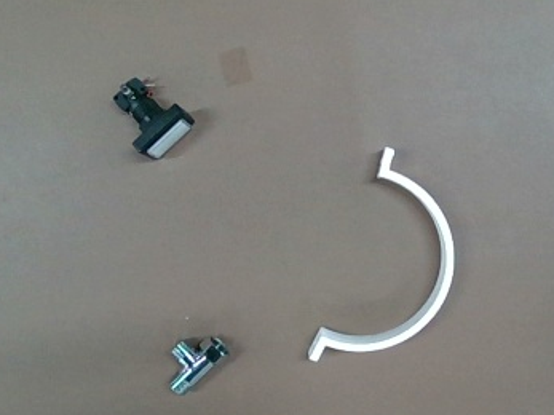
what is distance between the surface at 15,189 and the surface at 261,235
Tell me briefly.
Around 22.2 cm, point to point.
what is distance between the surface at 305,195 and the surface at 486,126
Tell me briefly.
Around 16.8 cm, point to point.
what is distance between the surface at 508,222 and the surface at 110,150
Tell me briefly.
Around 35.5 cm, point to point.
